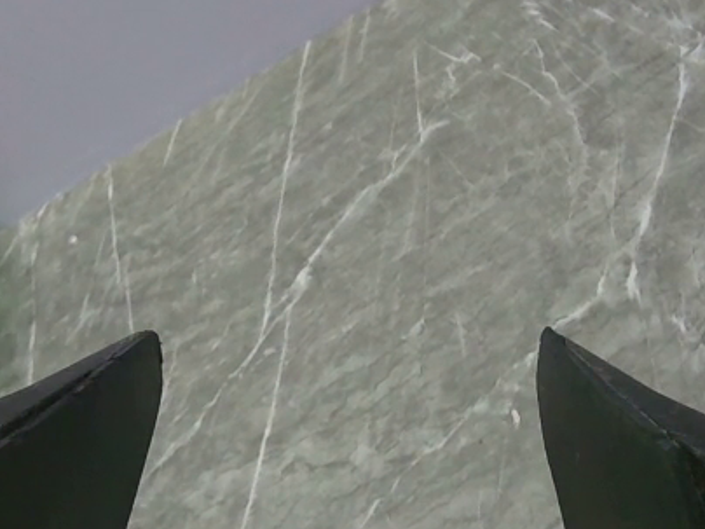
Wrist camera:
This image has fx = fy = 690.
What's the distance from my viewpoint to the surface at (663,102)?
15.8 inches
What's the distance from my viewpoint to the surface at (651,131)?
15.5 inches
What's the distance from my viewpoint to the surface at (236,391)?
17.6 inches
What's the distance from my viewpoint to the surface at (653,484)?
3.4 inches
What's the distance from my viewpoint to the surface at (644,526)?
3.5 inches
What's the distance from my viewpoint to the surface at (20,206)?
29.2 inches
